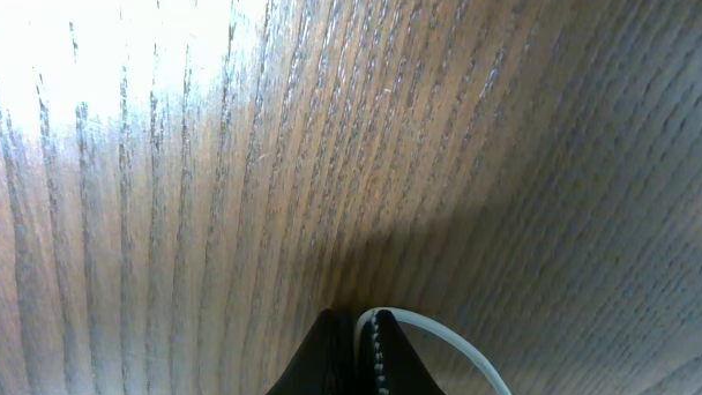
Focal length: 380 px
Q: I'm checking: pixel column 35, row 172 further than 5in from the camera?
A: no
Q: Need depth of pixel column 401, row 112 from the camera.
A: 7.2cm
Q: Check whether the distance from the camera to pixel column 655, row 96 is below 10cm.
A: yes
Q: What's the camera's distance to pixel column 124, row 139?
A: 7.3cm
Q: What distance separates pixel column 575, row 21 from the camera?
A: 6.5cm
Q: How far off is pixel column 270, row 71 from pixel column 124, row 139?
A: 3.2cm
